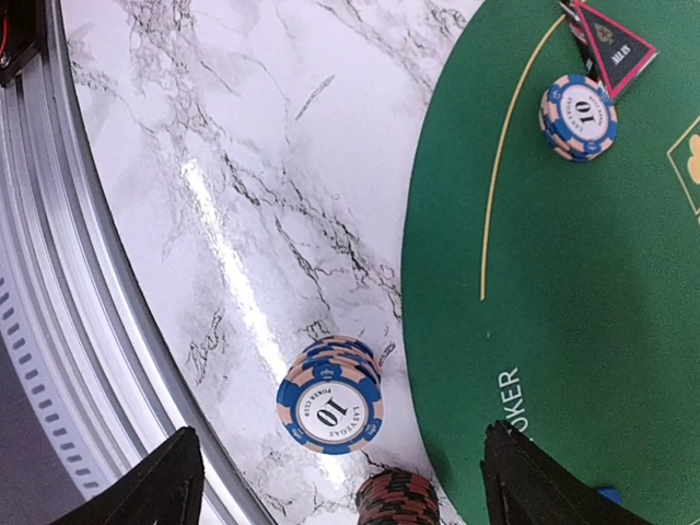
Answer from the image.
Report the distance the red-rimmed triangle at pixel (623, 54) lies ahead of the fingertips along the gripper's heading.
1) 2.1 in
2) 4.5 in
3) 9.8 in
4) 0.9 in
2)

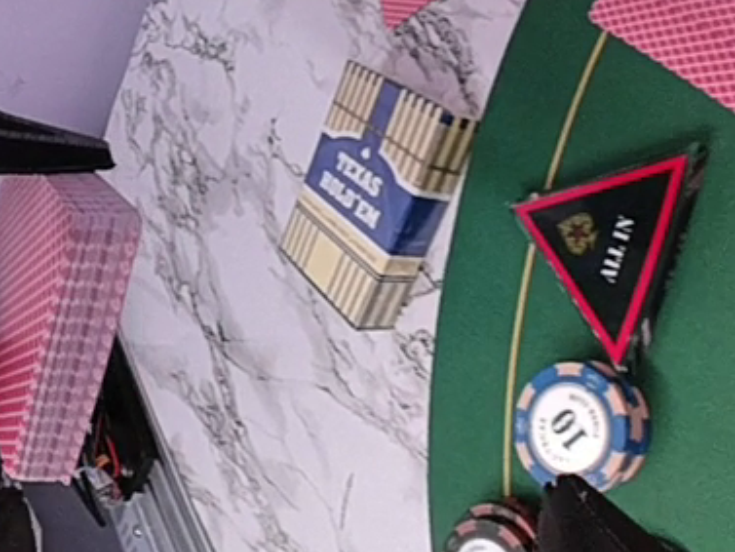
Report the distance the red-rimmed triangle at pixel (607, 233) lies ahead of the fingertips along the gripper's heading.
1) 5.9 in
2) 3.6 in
2)

